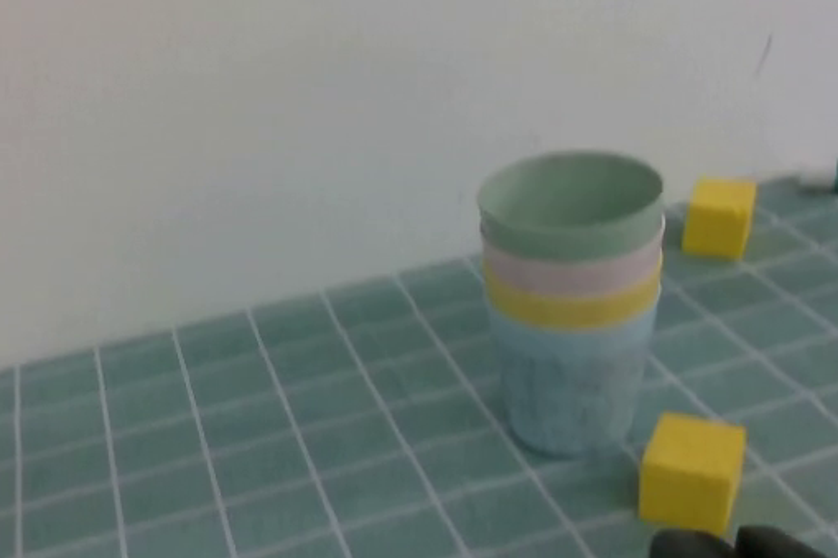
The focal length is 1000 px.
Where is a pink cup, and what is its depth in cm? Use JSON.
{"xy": [547, 279], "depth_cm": 41.2}
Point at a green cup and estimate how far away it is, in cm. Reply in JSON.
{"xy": [570, 206], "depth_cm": 44.7}
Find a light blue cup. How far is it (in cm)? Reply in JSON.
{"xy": [570, 379], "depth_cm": 44.2}
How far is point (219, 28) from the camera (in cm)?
53.6
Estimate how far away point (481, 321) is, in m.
0.588
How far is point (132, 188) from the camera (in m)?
0.572
